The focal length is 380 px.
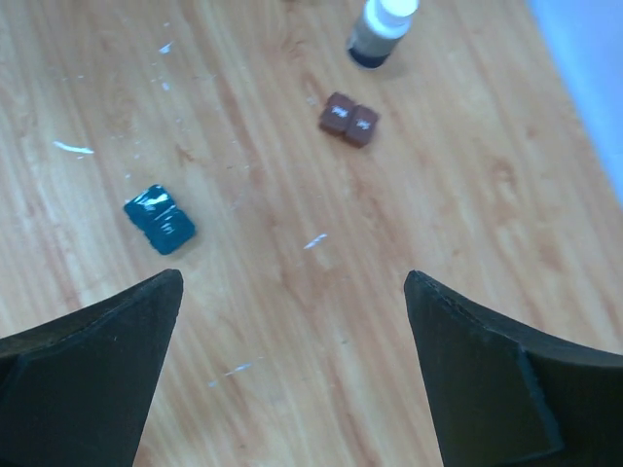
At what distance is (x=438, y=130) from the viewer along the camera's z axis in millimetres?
452

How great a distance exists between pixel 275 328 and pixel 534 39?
20.15 inches

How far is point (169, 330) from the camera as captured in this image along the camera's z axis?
0.464ft

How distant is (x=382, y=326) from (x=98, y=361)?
340mm

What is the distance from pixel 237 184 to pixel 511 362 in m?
0.340

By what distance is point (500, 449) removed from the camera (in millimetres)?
80

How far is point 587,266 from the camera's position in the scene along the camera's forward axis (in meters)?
0.474

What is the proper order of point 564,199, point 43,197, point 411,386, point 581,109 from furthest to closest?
point 581,109
point 564,199
point 411,386
point 43,197

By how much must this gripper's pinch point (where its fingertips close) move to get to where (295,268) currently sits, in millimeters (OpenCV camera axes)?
(-7, 18, 239)

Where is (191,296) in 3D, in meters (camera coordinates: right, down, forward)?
(-0.112, 0.062, 0.360)

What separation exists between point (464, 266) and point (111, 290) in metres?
0.371

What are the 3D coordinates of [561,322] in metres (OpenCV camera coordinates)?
(0.305, 0.111, 0.453)

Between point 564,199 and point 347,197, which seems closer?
point 347,197

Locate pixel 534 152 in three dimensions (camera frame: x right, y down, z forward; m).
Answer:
(0.290, -0.101, 0.481)

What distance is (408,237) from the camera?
1.383ft

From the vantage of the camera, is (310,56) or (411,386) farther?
(310,56)

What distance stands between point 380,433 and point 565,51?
1.812ft

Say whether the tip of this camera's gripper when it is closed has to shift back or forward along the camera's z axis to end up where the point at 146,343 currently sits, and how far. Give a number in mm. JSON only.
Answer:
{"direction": "back", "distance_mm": 30}

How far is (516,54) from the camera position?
0.498 metres

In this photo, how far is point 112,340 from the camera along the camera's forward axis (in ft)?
0.322

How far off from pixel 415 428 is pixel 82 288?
13.98 inches

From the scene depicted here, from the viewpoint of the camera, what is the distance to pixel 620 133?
500 millimetres

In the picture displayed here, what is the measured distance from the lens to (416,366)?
402mm

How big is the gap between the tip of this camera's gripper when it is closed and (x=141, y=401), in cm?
6.5

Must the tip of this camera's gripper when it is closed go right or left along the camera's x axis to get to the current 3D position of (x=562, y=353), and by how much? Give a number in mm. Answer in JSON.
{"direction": "right", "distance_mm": 54}

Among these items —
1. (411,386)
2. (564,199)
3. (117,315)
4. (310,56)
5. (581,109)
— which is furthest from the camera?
(581,109)

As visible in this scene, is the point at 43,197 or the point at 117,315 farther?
the point at 43,197
